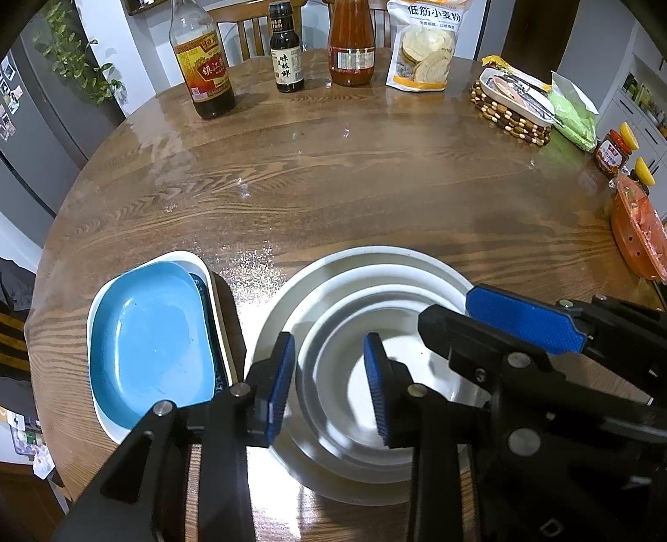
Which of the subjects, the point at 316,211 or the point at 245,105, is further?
the point at 245,105

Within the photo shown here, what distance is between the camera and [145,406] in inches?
5.79

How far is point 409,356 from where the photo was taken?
131 millimetres

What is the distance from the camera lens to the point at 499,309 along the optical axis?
3.84 inches

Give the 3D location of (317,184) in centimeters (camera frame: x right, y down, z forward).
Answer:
(-1.5, -8.4, 24.6)

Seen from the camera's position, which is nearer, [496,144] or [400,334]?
[400,334]

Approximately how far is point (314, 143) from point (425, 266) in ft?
0.688

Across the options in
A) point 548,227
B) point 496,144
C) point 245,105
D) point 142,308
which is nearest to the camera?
point 142,308

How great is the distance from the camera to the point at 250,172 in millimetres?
258

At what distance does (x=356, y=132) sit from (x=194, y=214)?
205mm

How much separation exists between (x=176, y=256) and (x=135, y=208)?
149mm

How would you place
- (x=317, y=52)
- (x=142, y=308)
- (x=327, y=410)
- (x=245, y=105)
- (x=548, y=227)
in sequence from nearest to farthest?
(x=327, y=410) < (x=142, y=308) < (x=548, y=227) < (x=245, y=105) < (x=317, y=52)

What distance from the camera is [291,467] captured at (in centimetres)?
9.7

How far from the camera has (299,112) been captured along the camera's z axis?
30.8 centimetres

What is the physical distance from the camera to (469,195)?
24.0 centimetres

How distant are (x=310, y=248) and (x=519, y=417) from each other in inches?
7.56

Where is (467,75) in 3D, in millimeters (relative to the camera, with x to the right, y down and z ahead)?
(291, -424, 399)

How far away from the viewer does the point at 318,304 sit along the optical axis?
0.135 meters

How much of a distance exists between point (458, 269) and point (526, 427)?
0.184m

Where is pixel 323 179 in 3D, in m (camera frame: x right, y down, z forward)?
(-0.010, -0.090, 0.249)

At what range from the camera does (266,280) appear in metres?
0.204

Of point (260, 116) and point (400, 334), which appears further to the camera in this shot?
point (260, 116)

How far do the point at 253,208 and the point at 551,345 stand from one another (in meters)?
0.245
